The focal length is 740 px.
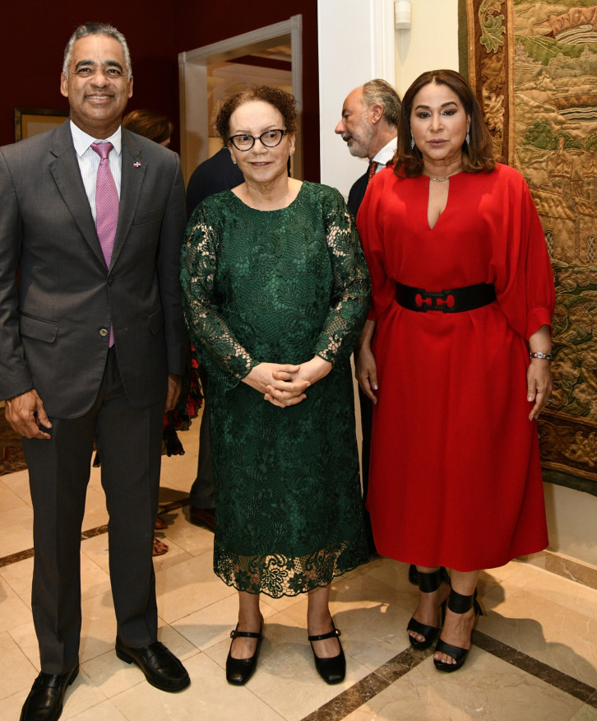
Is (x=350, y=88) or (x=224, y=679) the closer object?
(x=224, y=679)

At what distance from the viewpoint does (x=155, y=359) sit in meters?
2.13

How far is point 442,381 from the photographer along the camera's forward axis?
2.20m

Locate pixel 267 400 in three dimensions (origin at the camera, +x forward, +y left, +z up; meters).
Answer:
(2.07, 0.09, -0.11)

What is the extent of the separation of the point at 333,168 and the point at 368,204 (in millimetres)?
984

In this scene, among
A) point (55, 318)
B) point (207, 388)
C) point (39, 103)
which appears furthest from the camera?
point (39, 103)

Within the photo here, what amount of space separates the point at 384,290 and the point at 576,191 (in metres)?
0.85

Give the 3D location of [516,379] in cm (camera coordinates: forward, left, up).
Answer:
(221, -65, -6)

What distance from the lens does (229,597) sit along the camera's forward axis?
2.77 m

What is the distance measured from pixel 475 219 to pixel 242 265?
2.18 feet

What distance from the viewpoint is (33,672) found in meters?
2.33

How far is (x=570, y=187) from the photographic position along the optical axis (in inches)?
104

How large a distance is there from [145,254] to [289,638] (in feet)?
4.42

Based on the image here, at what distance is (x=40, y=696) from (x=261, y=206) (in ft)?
5.01

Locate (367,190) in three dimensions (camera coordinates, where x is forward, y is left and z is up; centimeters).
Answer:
(234, -22, 54)

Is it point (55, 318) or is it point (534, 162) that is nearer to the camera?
point (55, 318)

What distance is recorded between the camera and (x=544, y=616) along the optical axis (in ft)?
8.46

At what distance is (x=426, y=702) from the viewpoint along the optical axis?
214 centimetres

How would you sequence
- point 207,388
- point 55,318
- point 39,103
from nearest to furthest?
1. point 55,318
2. point 207,388
3. point 39,103

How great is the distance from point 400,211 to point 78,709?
5.66 feet

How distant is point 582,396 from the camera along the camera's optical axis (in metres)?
2.73

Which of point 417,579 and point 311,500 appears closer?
point 311,500

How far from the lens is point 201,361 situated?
2.13 m
